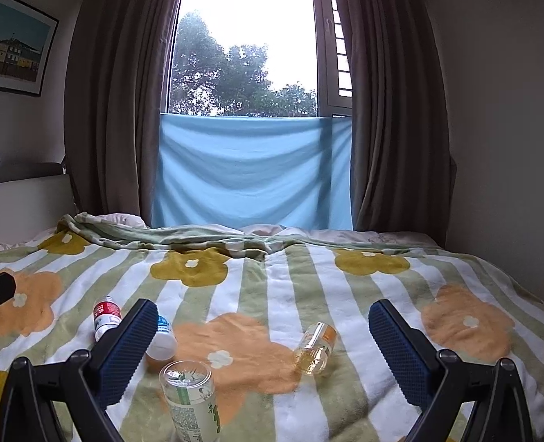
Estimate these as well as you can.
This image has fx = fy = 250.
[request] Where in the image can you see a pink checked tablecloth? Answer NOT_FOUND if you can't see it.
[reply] NOT_FOUND
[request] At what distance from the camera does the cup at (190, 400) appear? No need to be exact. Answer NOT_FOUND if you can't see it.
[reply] Around 21 cm.
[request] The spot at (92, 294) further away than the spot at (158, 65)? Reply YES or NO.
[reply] NO.
